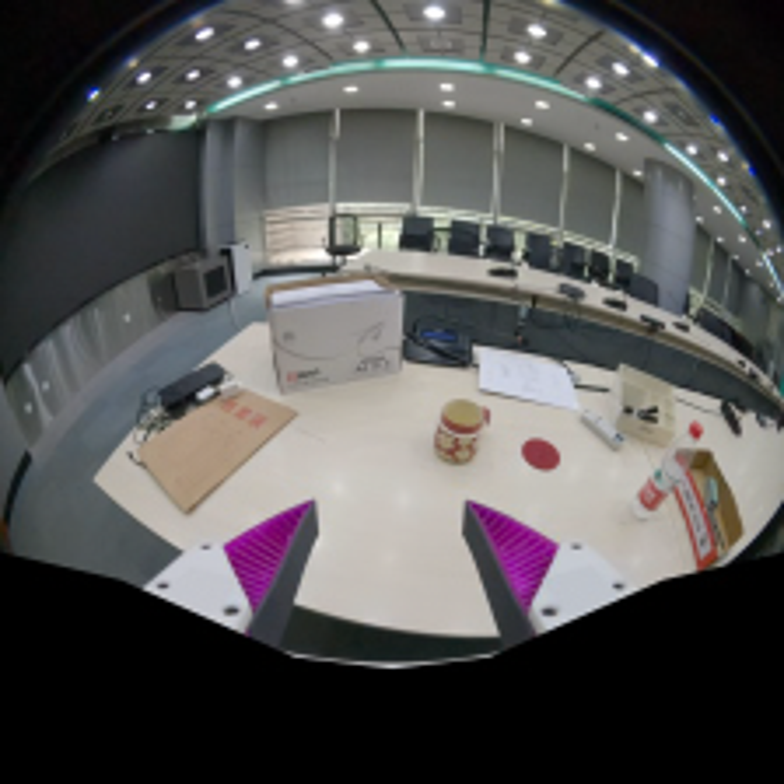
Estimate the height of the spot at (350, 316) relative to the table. ~17.8 cm
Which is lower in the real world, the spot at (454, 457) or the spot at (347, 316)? the spot at (454, 457)
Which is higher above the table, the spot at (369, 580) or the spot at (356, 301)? the spot at (356, 301)
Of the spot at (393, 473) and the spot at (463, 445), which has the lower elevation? the spot at (393, 473)
